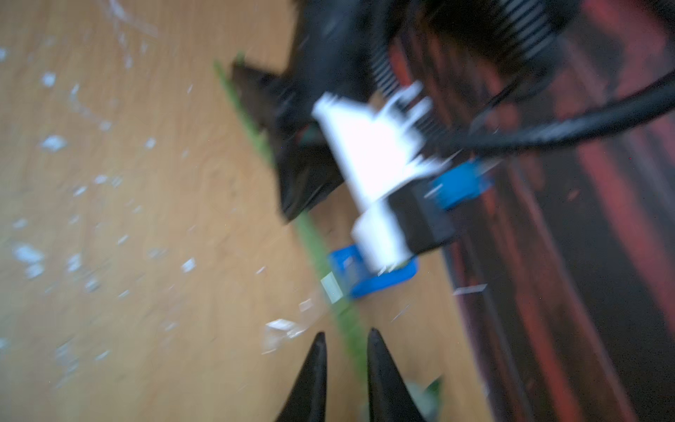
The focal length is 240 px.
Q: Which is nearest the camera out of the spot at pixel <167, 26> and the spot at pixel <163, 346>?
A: spot at pixel <163, 346>
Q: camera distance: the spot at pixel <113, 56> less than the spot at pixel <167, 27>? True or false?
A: true
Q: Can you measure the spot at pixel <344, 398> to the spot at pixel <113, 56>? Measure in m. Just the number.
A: 0.371
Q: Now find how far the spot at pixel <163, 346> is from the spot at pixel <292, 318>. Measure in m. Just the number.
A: 0.101
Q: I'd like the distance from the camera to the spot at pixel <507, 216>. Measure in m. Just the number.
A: 0.373
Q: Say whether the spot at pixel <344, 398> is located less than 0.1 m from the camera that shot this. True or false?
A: false
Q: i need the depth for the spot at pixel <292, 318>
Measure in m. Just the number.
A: 0.229
